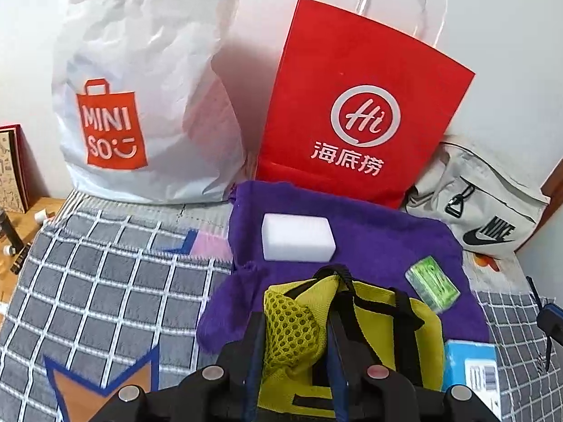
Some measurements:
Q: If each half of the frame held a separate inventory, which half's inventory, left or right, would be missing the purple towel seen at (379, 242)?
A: left
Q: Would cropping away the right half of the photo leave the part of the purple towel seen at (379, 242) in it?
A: no
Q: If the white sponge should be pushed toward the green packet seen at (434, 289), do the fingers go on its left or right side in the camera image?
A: left
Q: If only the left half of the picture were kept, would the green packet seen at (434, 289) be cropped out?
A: yes
